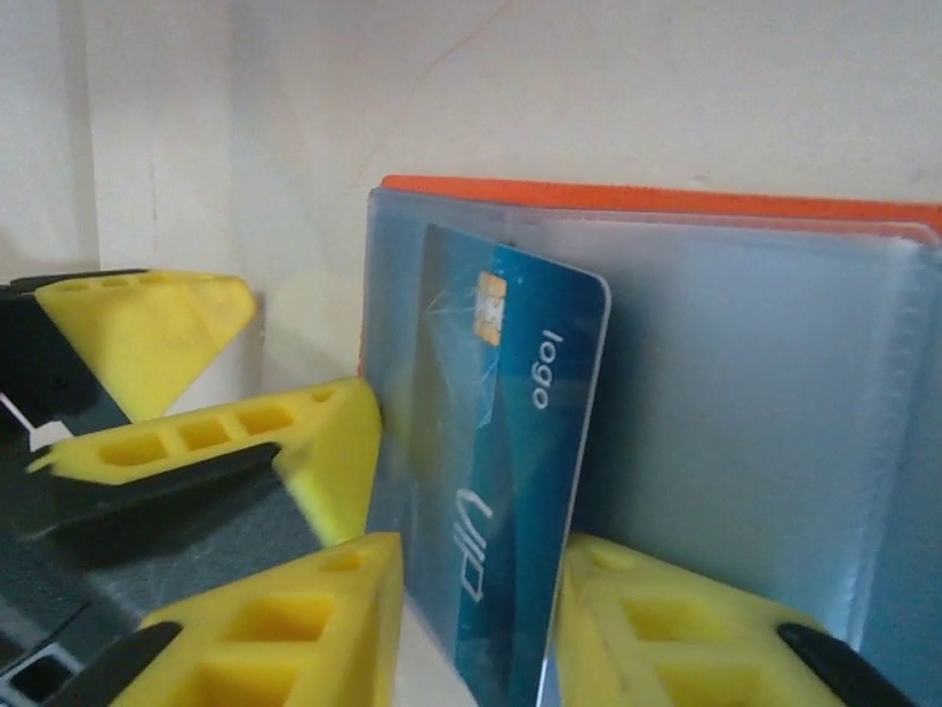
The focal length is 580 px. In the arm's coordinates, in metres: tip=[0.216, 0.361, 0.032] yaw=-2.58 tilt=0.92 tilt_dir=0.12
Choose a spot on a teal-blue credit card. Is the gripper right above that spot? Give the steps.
Teal-blue credit card: pixel (510, 472)
Spot straight below the gripper: (480, 559)
Gap right in the image ~ 0.007 m
Gap up in the image ~ 0.016 m
Image right, in the arm's axes = (cos(yaw), sin(yaw)) = (cos(-2.58), sin(-2.58)) = (-0.846, -0.533)
Image up, in the arm's axes = (-sin(yaw), cos(yaw)) = (0.533, -0.846)
Move = gap right * image right + gap up * image up = 0.007 * (-0.846, -0.533) + 0.016 * (0.533, -0.846) = (0.003, -0.017) m
Goal = tip + move = (0.216, 0.361) + (0.003, -0.017) = (0.219, 0.344) m
Length of the move = sqrt(0.003**2 + (-0.017)**2) = 0.017 m
Lined up (within 0.02 m)? 0.017 < 0.02, so yes
